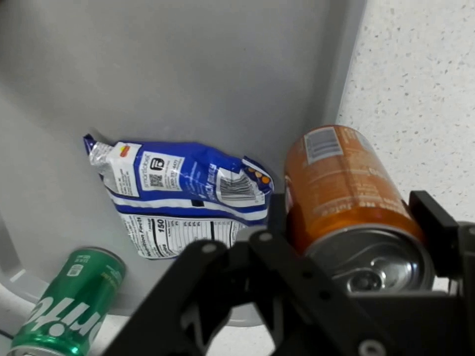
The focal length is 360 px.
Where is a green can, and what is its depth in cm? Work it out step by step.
Position in the image: (58, 332)
Edge pixels: (43, 293), (98, 330)
Apparent span = sqrt((98 - 43)**2 + (330 - 293)**2) = 66 px
Physical span ~ 5.7 cm
Depth = focal length * physical span / apparent span = 360 * 5.7 / 66 = 31.1 cm
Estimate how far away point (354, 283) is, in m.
0.135
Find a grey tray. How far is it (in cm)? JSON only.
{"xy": [218, 73], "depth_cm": 25.3}
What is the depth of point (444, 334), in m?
0.085
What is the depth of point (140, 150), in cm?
27.0
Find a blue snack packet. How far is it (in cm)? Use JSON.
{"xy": [190, 193], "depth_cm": 27.1}
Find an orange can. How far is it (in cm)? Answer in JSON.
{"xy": [355, 229], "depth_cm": 12.5}
